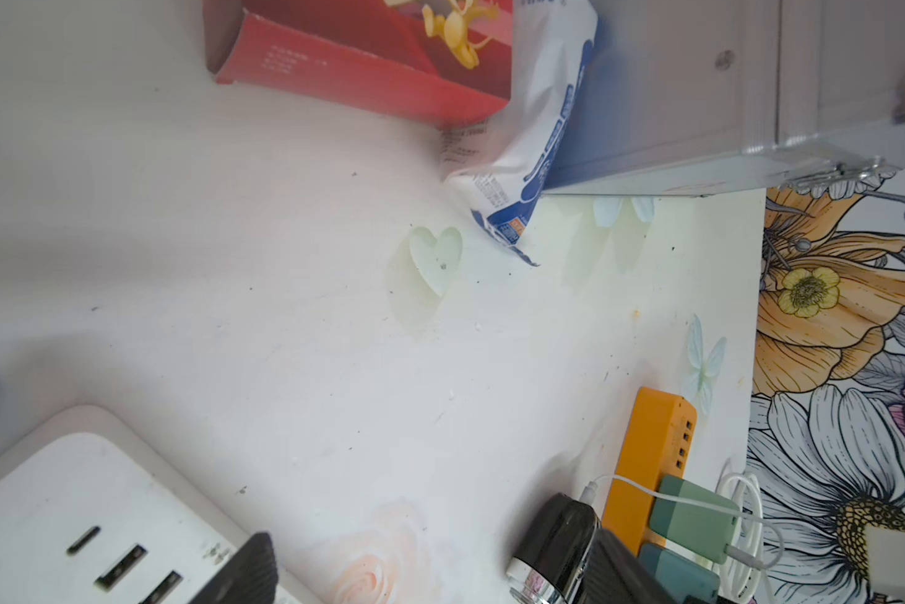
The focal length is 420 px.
Compared with the jaws, the white power strip @ (81,540) is off to the left.
The along-axis distance from the fingertips to the white power strip @ (81,540) works out to 1.3 centimetres.
